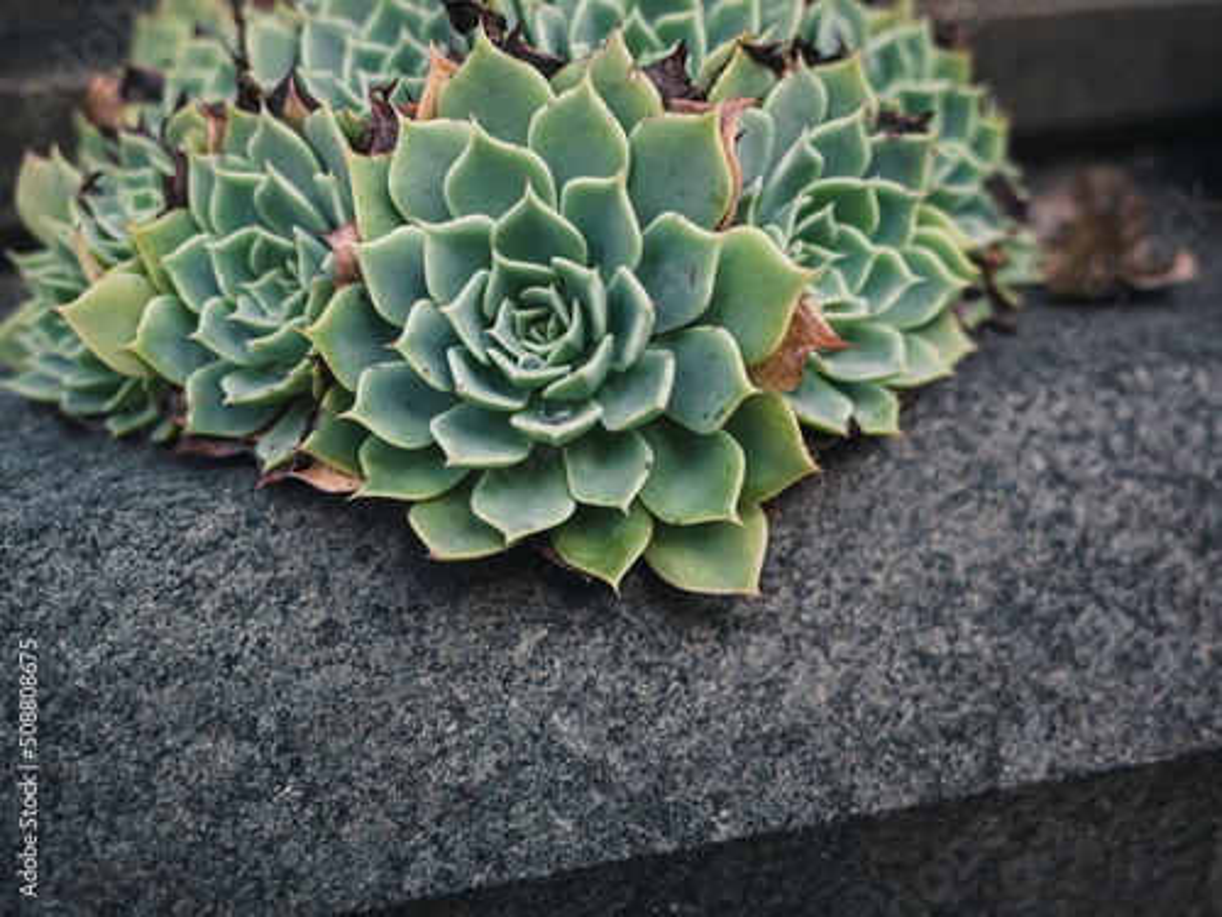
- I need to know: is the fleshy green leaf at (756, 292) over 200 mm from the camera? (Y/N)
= Y
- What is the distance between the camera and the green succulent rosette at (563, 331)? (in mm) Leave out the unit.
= 328
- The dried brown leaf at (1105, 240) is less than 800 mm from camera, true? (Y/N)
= Y
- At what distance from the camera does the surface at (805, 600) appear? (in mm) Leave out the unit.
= 359
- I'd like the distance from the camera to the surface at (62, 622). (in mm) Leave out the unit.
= 332
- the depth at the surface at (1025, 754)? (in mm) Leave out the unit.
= 357
